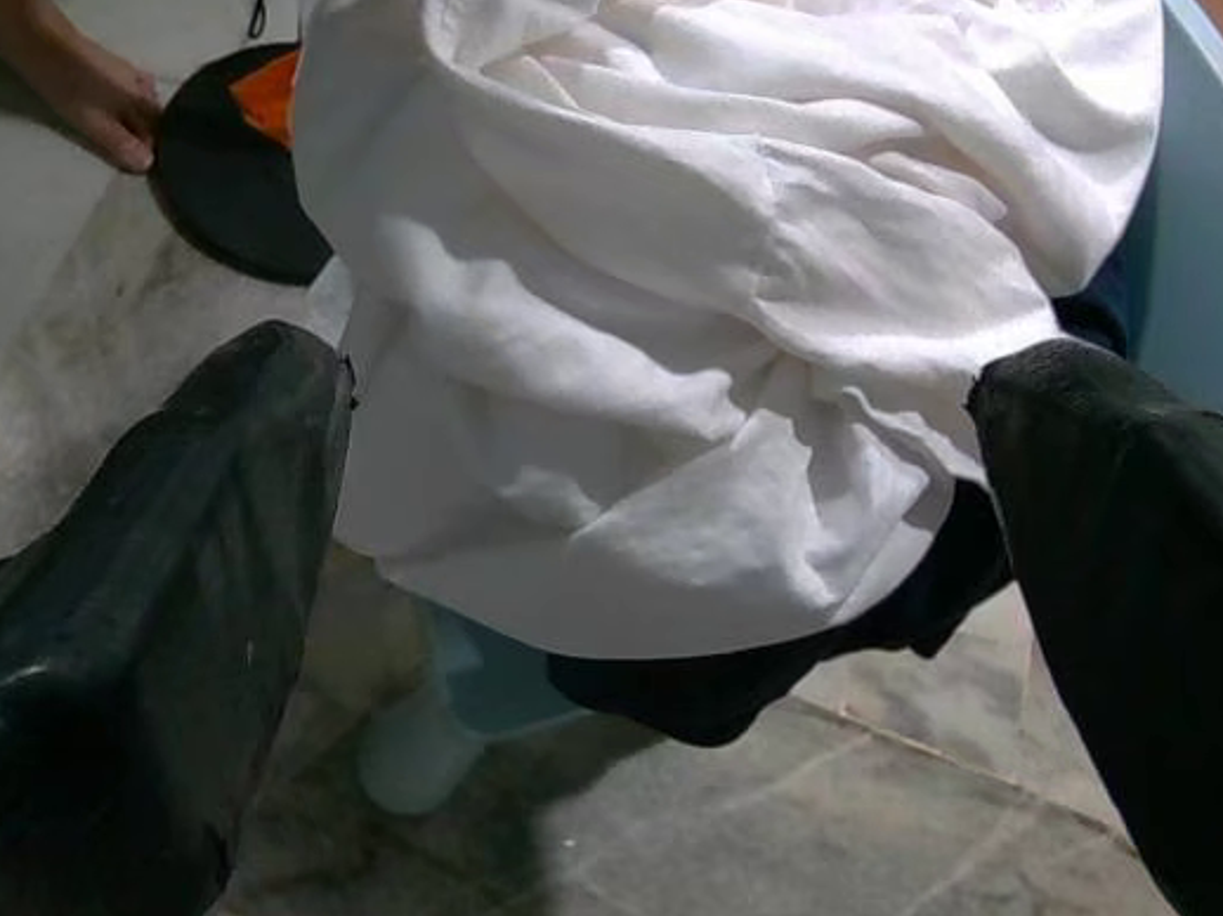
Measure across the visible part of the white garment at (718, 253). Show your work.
Physical size: about 21.6 cm
Edges: (303, 191), (1046, 303)
Size in pixels = sqrt((1046 - 303)^2 + (303 - 191)^2) = 751 px
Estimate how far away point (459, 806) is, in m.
0.770
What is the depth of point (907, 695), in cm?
94.9
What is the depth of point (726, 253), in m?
0.235
